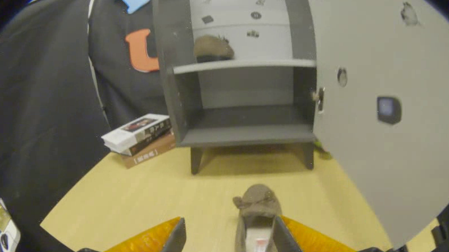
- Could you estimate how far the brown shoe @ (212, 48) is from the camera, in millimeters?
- 439mm.
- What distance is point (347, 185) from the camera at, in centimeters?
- 38.6cm.
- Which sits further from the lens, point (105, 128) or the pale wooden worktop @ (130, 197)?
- Point (105, 128).
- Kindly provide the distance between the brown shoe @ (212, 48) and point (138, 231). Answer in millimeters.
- 527mm.
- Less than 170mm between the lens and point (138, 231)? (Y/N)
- N.
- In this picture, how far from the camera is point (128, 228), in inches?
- 12.4in.
